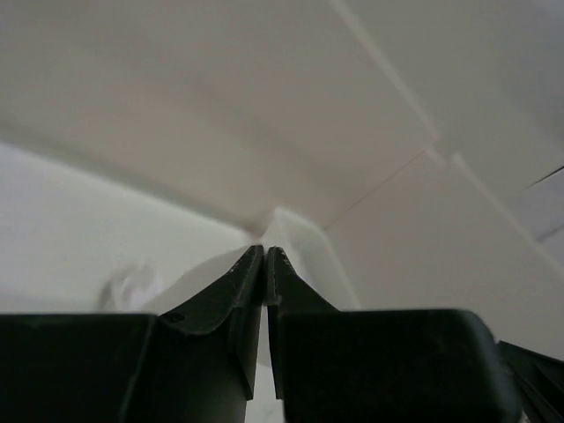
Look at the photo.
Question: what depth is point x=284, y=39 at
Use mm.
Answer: Approx. 620 millimetres

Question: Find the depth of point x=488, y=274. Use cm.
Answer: Approx. 77.7 centimetres

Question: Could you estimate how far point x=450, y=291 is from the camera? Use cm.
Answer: Approx. 82.3 centimetres

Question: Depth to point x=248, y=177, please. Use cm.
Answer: Approx. 86.1 centimetres

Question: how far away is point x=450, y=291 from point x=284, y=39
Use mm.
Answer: Approx. 677 millimetres

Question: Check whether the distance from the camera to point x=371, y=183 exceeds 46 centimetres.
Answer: Yes

